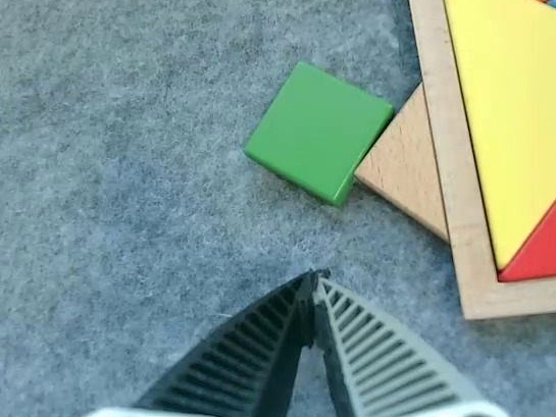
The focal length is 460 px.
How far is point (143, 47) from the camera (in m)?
0.183
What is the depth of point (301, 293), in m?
0.120
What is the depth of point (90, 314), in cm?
16.8
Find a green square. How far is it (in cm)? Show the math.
Position in the image: (322, 123)
Endpoints: (291, 180), (345, 84)
Apparent size = sqrt((345 - 291)**2 + (180 - 84)**2) = 110 px
True size ~ 3.5 cm
Distance = focal length * true size / apparent size = 460 * 3.5 / 110 = 14.6 cm
